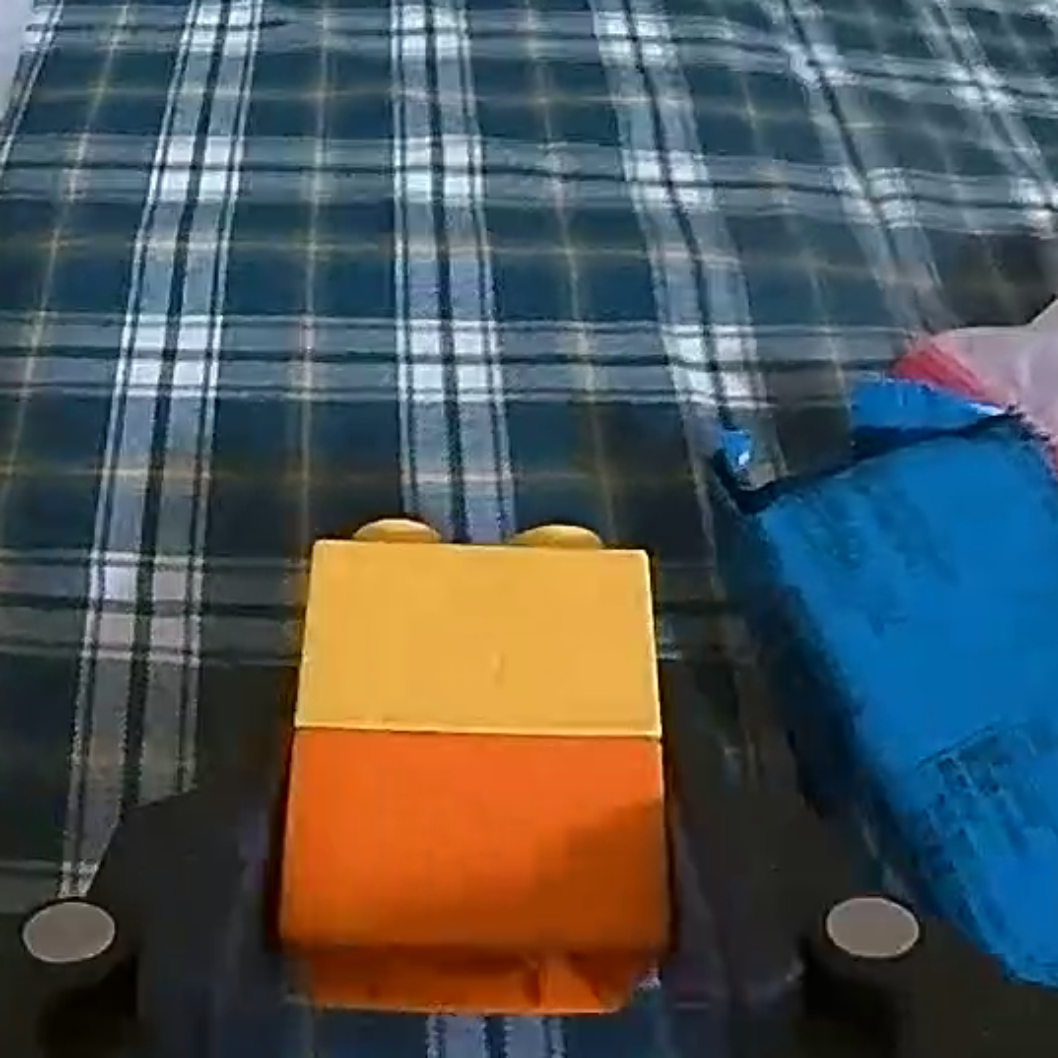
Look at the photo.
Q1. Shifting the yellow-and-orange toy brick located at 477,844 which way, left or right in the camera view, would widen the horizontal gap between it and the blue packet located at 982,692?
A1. Left.

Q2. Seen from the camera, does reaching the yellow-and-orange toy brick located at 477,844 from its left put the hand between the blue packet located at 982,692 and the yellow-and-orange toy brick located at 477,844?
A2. No.

